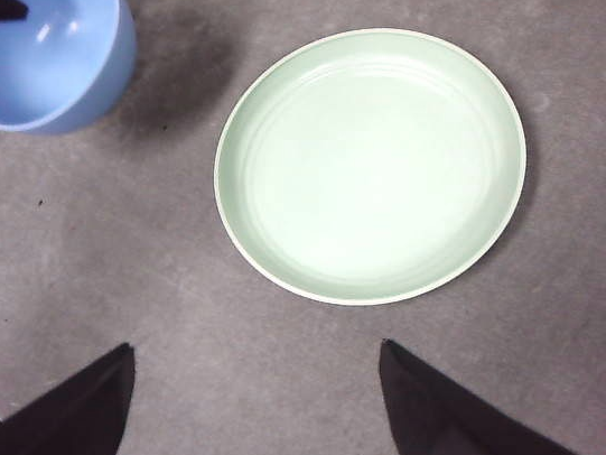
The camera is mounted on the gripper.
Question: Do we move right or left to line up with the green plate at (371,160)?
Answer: I'm going with right.

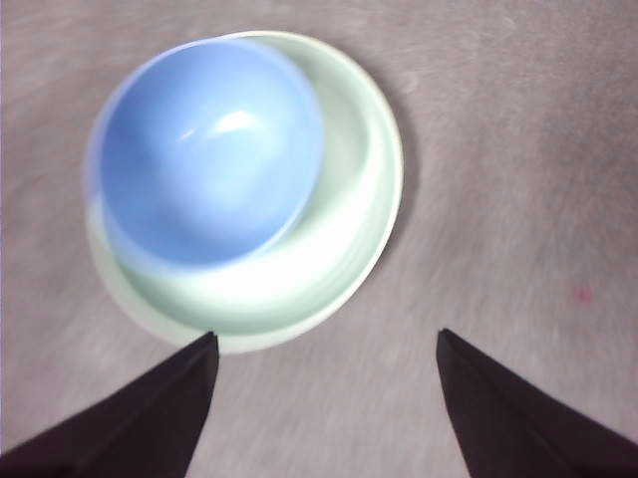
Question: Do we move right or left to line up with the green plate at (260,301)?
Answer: I'm going with left.

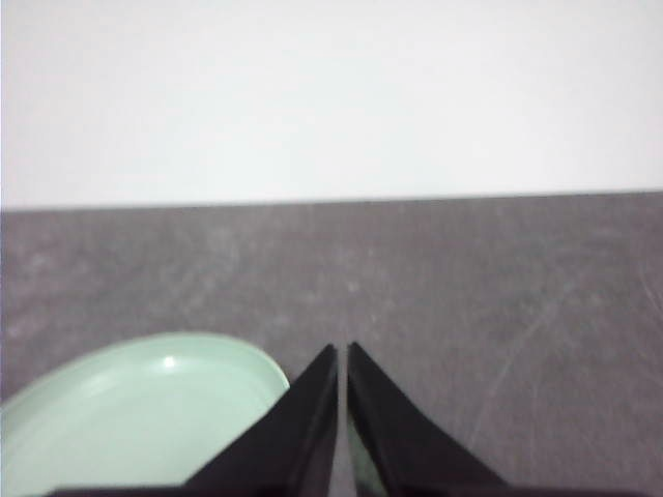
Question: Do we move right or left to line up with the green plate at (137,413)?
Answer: I'm going with left.

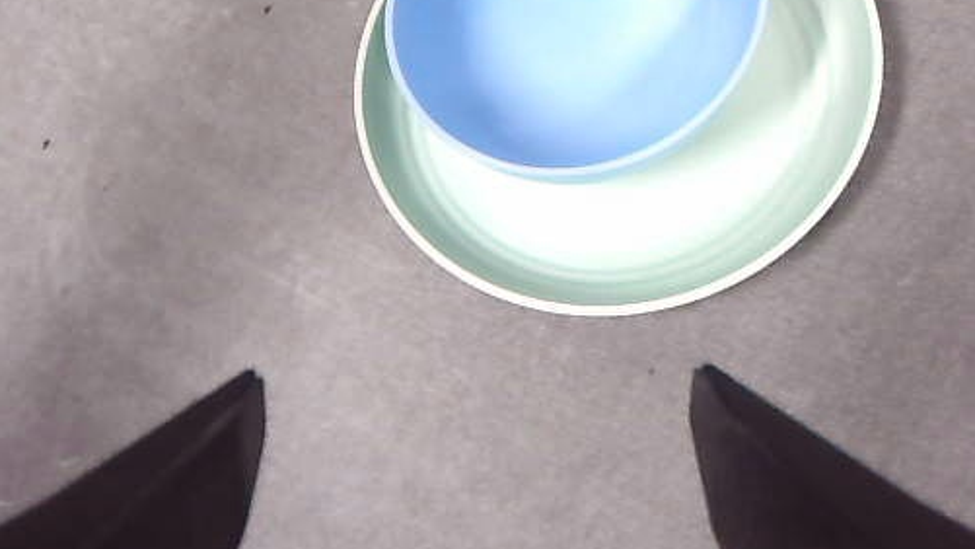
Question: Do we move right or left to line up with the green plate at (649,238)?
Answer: I'm going with right.

